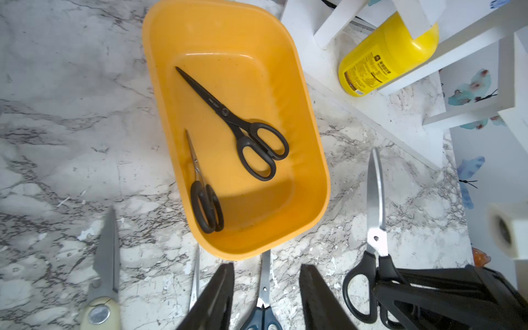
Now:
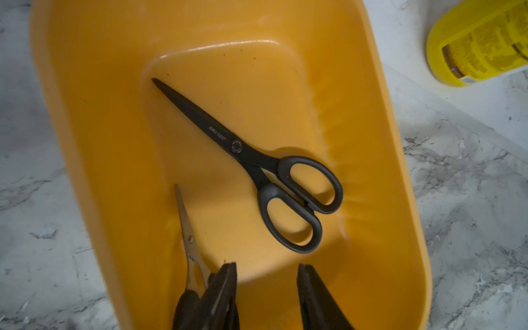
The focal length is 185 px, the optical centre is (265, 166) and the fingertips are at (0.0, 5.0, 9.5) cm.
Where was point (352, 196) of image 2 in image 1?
[293, 149]
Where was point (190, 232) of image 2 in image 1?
[195, 157]
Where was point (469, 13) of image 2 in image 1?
[353, 55]
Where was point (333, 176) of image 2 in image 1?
[283, 138]
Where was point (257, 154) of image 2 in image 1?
[237, 118]
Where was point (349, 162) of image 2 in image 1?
[291, 130]
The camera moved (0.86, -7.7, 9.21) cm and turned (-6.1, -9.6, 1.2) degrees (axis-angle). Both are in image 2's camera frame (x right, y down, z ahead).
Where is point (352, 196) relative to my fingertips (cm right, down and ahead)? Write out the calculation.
In image 1: (293, 149)
Lens distortion: small
Corrected for the turn = (293, 149) rotated by (6.1, 9.6, -1.2) degrees = (326, 127)
Disparity in y = 127 - 196 = -69 px
Pixels from centre = 127 - 166 = -39 px
Depth = (focal length · move down - pixels from centre · move ahead) / disparity = (185 · (-7.7) - (-39) · 9.21) / (-69) = (-1424.5 - (-359.19)) / (-69) = -1065.31 / (-69) = 15.4 cm
Right of the camera ≈ 7.2 cm
Down from the camera ≈ 2.3 cm
Offset = (right, down, depth) - fingertips = (7.2, 2.3, 15.4) - (0.0, 5.0, 9.5) = (7.2, -2.7, 5.9) cm
Between the fingers? no
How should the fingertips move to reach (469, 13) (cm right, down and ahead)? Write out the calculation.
In image 1: (353, 55)
Lens distortion: small
Corrected for the turn = (353, 55) rotated by (6.1, 9.6, -1.2) degrees = (401, 9)
Disparity in x = 401 - 469 = -68 px
Pixels from centre = 401 - 265 = 136 px
Depth = (focal length · move right - pixels from centre · move ahead) / disparity = (185 · 0.86 - 136 · 9.21) / (-68) = (159.1 - 1252.56) / (-68) = -1093.46 / (-68) = 16.1 cm
Right of the camera ≈ 17.7 cm
Down from the camera ≈ -12.6 cm
Offset = (right, down, depth) - fingertips = (17.7, -12.6, 16.1) - (0.0, 5.0, 9.5) = (17.7, -17.6, 6.6) cm
Between the fingers? no
